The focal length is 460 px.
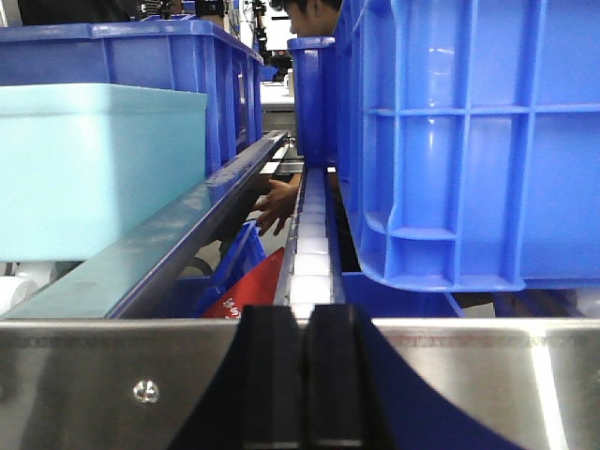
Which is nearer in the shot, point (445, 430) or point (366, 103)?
point (445, 430)

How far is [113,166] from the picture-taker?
11.28 inches

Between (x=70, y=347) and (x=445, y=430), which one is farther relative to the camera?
(x=70, y=347)

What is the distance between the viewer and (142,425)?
0.178 metres

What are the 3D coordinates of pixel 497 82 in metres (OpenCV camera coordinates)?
(0.088, -0.056, 0.208)

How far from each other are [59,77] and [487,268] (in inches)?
18.59

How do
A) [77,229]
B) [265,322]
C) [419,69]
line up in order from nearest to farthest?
[265,322], [419,69], [77,229]

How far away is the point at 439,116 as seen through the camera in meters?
0.213

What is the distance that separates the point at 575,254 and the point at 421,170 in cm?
8.6

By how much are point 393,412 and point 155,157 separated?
318 mm

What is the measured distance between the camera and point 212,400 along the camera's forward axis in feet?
0.256

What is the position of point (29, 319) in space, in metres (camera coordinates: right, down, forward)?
(-0.100, 0.041, 0.173)

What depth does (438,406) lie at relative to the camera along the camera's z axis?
0.246ft

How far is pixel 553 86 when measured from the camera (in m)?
0.206

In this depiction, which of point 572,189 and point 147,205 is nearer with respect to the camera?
point 572,189

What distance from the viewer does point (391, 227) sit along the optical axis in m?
0.229

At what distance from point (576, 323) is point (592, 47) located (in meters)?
0.119

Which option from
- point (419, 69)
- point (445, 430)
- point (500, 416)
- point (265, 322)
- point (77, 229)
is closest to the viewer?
point (445, 430)

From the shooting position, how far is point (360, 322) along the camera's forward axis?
0.336 feet

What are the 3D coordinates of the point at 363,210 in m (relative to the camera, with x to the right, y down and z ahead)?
(0.036, 0.001, 0.262)

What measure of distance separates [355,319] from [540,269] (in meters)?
0.166

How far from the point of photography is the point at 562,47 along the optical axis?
201 millimetres

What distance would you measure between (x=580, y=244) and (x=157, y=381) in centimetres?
20.2
